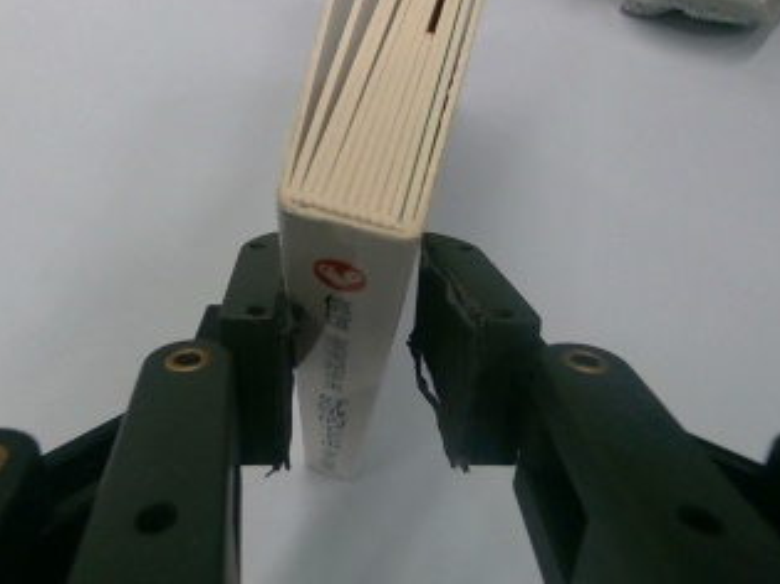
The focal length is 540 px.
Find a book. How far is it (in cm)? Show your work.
Location: (380, 127)
Edges: (279, 199), (420, 236)
Size in pixels = sqrt((420 - 279)^2 + (236 - 199)^2) = 146 px
Real size: about 1.9 cm
Depth = focal length * real size / size in pixels = 540 * 1.9 / 146 = 7.0 cm
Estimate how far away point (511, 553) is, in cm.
15.7
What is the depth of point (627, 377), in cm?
7.3
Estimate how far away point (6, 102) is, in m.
0.249
